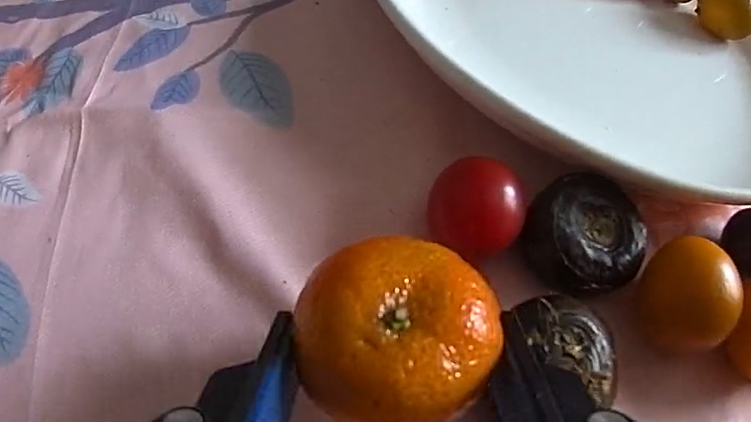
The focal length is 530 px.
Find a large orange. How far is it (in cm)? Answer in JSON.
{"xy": [395, 324], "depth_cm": 9.9}
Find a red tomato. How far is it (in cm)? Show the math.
Pixel: (477, 204)
Opposite edges: (435, 181), (520, 232)
Apparent size = √((520 - 435)² + (232 - 181)²) = 99 px
Actual size ≈ 3.0 cm
Depth = focal length · actual size / apparent size = 530 · 3.0 / 99 = 16.1 cm
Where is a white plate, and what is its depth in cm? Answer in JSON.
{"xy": [610, 79], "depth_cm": 21.8}
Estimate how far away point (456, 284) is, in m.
0.106
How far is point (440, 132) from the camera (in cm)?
19.4
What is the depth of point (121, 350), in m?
0.134
